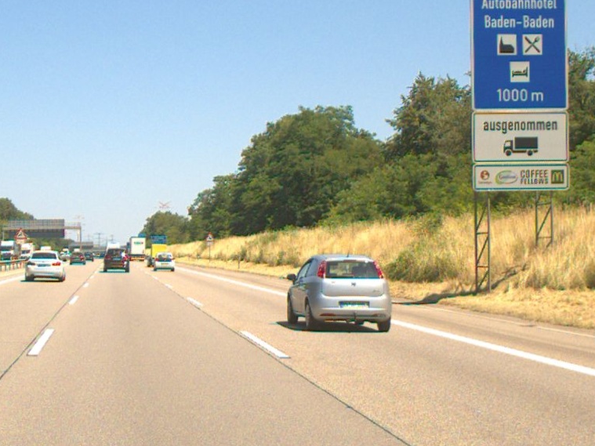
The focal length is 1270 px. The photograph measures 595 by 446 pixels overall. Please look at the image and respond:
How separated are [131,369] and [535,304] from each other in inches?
700

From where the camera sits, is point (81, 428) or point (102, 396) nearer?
point (81, 428)

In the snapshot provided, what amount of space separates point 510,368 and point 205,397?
222 inches

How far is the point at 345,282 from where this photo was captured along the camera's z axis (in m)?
23.9

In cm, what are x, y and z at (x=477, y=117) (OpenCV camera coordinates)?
(548, -310, 3989)

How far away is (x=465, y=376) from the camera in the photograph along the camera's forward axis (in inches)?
636

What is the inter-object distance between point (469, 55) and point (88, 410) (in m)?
29.1

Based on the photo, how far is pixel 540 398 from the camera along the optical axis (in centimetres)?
1385

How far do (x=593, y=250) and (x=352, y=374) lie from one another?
1933cm

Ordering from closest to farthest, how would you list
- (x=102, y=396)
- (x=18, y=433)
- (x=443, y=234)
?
(x=18, y=433), (x=102, y=396), (x=443, y=234)

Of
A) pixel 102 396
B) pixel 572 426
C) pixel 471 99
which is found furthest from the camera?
pixel 471 99

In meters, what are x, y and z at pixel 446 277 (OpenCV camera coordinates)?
(5.24, 1.87, 45.98)

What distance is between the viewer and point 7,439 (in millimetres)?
10045

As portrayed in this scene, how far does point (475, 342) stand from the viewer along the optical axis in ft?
72.7

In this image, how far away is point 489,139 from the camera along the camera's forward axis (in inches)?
1571

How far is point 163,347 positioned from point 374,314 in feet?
17.1

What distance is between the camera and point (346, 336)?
75.9 ft

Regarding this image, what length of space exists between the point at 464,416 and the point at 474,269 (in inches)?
1233

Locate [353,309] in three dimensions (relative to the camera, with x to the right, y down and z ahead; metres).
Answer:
(1.03, 1.53, 23.74)

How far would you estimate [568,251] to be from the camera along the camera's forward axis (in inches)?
1495

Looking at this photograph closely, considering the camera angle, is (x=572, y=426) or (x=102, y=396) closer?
(x=572, y=426)

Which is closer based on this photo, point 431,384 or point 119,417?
point 119,417

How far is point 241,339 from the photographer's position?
72.0 ft
